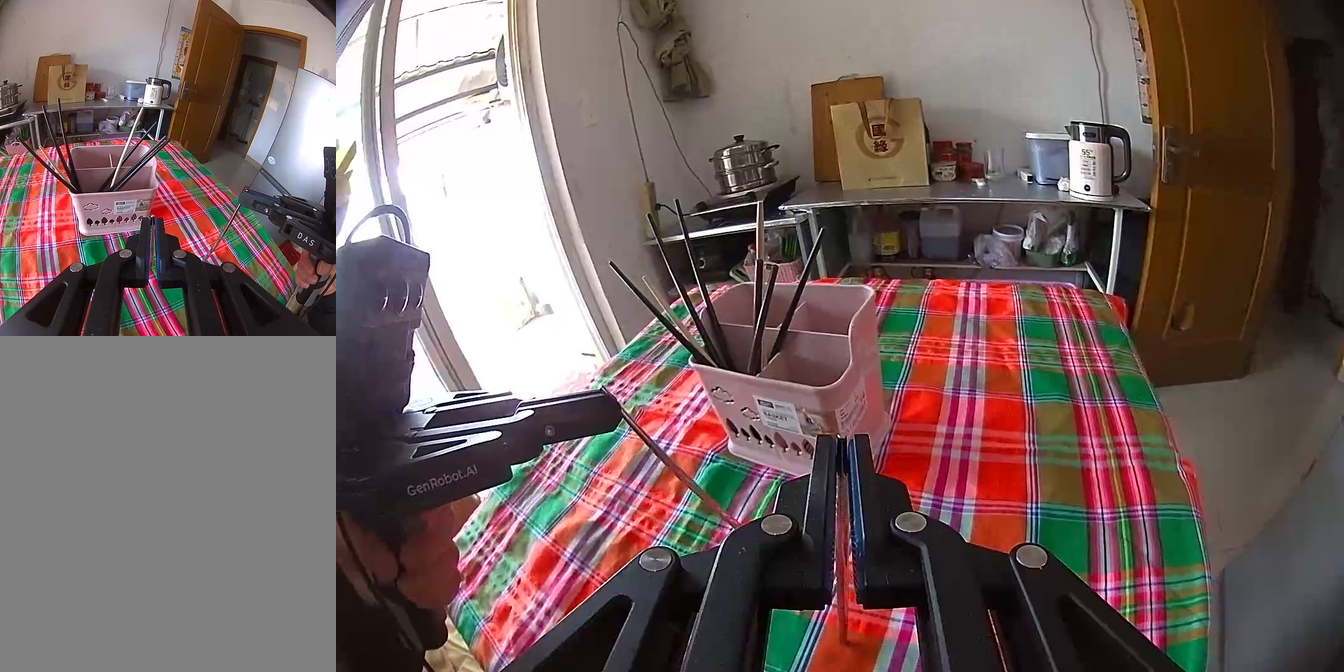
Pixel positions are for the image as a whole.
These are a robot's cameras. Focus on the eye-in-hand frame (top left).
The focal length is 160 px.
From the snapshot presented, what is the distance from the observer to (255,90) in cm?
312.9

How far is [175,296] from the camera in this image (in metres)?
0.20

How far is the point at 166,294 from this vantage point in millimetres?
203

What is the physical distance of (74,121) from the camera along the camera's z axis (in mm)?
1230

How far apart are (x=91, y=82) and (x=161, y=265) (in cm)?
158.6

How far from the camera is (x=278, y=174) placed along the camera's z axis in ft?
2.79

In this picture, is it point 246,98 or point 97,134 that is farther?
point 246,98

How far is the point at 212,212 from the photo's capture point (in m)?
0.39

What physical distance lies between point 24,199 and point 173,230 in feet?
1.20

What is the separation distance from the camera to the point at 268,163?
0.92m

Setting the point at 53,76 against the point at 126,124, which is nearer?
the point at 53,76

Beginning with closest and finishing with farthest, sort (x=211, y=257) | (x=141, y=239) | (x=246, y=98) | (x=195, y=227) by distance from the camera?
(x=141, y=239)
(x=211, y=257)
(x=195, y=227)
(x=246, y=98)

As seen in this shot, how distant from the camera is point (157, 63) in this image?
141.8 centimetres

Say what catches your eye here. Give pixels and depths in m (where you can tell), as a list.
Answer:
- steamer pot [5, 94]
- metal shelf [104, 106]: 1.024 m
- wooden door [207, 90]: 1.442 m
- kettle [155, 92]: 1.152 m
- fridge [311, 134]
- pink utensil basket [114, 204]: 0.242 m

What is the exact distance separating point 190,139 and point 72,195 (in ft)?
5.22

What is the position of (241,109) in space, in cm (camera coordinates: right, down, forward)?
(177.8, -141.1, 332.2)

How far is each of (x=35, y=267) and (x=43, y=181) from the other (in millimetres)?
242

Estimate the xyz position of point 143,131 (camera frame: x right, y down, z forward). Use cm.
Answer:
(-24.9, -38.5, 161.2)
